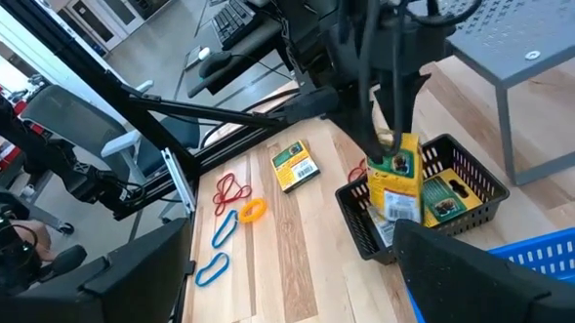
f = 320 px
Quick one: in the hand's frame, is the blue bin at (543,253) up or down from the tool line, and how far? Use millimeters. Down 100 mm.
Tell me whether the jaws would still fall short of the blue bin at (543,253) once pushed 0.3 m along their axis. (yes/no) No.
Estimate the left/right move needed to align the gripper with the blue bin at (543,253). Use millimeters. Right 229 mm.
